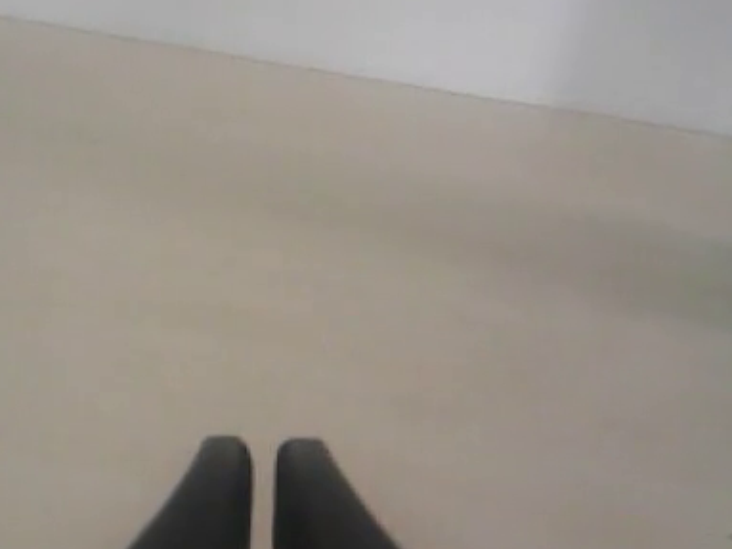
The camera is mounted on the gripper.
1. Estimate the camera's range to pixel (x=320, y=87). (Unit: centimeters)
I'd estimate 67.3 cm.
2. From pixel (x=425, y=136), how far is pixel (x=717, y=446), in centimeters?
Somewhere around 28.9 cm.
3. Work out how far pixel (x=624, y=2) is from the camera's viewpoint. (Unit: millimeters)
About 637 mm.
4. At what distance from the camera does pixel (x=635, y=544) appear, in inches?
Pixel (x=635, y=544) sits about 14.3 in away.
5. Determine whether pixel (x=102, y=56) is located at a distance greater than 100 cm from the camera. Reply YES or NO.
NO
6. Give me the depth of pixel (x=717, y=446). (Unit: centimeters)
The camera is 41.6 cm from pixel (x=717, y=446).
